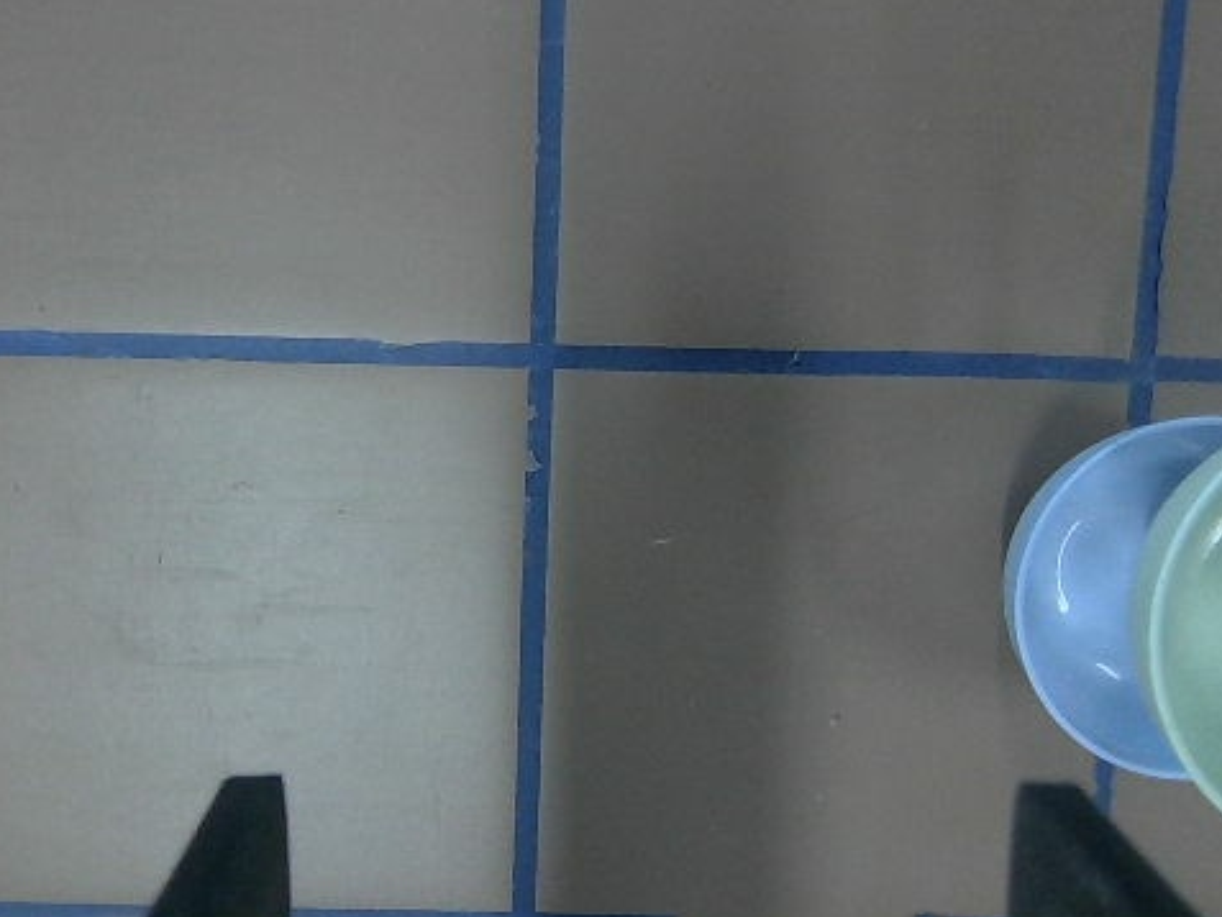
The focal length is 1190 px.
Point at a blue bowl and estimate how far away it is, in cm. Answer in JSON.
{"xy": [1079, 534], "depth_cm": 46.8}
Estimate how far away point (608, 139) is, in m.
0.47
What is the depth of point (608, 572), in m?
0.48
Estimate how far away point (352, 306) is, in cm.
47.3
